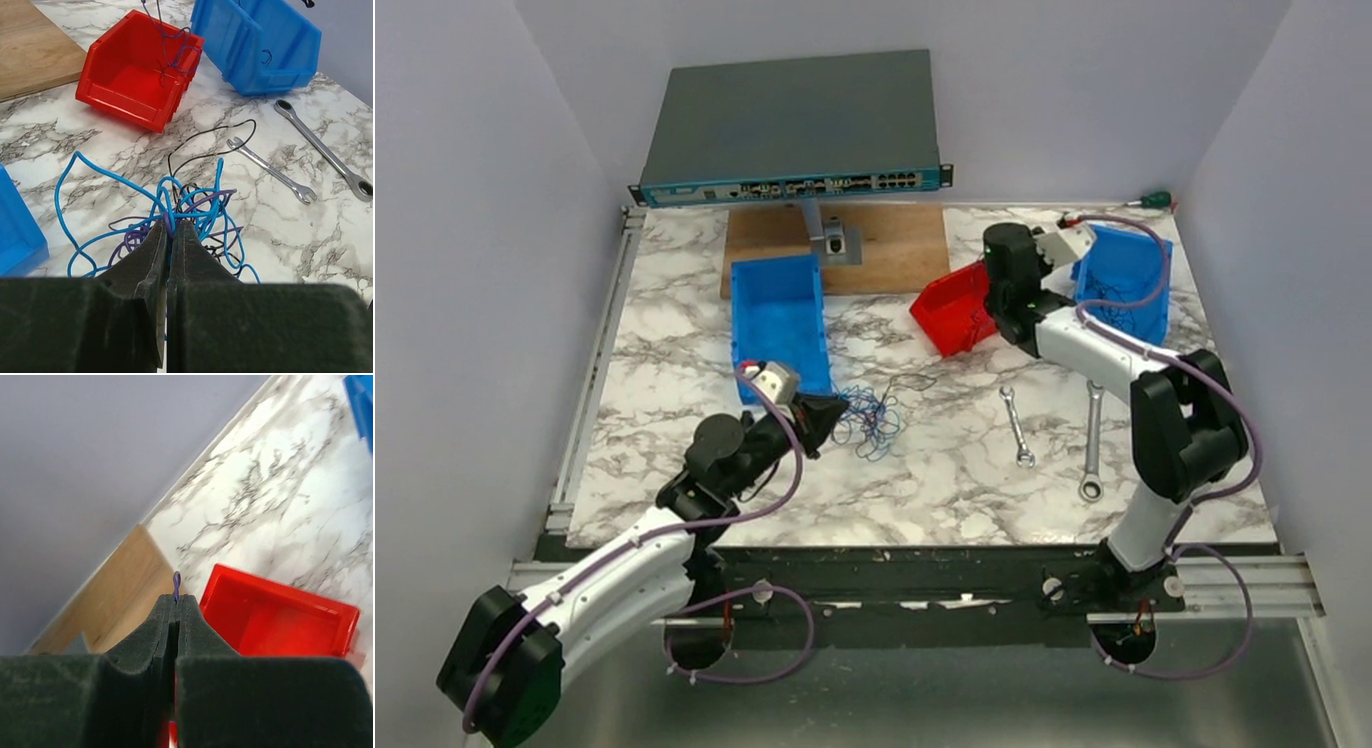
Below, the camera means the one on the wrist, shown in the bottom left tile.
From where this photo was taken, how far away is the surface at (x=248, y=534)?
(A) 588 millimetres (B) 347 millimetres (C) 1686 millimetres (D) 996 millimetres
B
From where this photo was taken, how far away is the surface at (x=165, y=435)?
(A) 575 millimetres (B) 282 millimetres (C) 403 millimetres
C
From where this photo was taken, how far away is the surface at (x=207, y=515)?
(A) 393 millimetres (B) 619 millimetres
A
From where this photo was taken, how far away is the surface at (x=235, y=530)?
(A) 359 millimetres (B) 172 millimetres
A
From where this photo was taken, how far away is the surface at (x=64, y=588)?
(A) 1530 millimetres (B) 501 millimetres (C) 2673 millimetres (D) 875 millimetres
B
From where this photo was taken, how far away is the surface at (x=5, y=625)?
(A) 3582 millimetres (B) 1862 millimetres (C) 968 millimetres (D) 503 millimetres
D
